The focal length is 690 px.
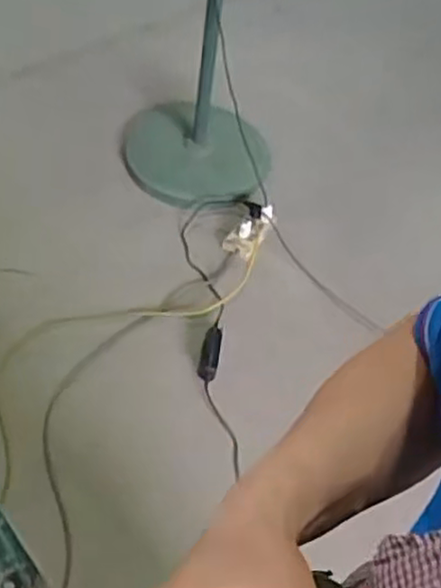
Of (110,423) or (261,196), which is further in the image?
(261,196)

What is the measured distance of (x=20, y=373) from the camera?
1526mm

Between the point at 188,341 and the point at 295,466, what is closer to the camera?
the point at 295,466

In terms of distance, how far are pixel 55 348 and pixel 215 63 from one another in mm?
907

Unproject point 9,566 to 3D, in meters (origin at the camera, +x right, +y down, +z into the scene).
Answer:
(-0.167, 0.216, 0.528)

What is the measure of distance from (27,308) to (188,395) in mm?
539

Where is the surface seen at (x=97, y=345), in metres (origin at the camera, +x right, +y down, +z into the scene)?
(-0.287, 0.122, 1.603)

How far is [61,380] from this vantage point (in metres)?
1.557

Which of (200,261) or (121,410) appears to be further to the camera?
(200,261)

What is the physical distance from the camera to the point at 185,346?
161.8 cm

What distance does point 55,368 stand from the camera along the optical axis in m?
1.558

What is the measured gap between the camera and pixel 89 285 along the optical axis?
5.827 ft

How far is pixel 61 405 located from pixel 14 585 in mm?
1000

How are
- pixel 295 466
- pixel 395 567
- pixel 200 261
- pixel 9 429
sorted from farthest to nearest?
pixel 200 261 → pixel 9 429 → pixel 295 466 → pixel 395 567

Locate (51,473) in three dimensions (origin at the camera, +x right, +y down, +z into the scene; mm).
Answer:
(-367, 389, 1468)

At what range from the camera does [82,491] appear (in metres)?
1.476

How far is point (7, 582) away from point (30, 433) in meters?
1.041

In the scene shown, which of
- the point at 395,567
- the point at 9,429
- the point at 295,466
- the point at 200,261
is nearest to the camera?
the point at 395,567

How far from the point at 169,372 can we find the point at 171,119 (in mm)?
778

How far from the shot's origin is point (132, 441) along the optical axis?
154.2cm

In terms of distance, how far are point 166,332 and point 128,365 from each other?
127 mm

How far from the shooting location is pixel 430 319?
41.8cm

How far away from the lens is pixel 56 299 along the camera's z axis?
1821 millimetres
